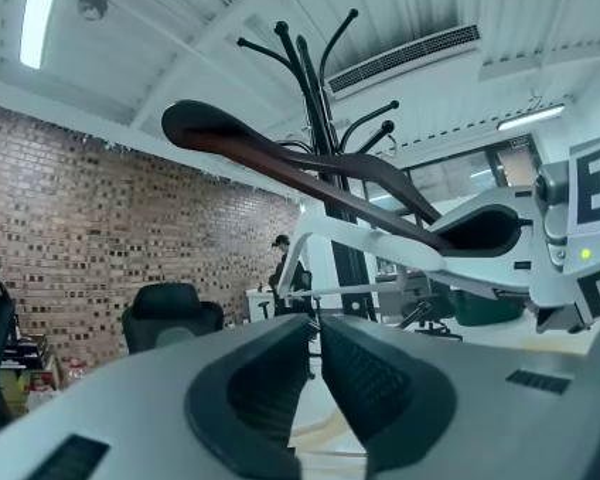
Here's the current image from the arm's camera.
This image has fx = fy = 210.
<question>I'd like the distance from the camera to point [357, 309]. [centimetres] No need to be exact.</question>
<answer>Approx. 38 cm.</answer>
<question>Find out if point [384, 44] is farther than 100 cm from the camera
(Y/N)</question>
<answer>Y.</answer>
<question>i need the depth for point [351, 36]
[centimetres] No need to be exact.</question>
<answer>Approx. 150 cm.</answer>
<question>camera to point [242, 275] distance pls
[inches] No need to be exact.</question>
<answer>Approx. 152 in.</answer>
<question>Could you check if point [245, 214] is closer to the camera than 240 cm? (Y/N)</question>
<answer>N.</answer>
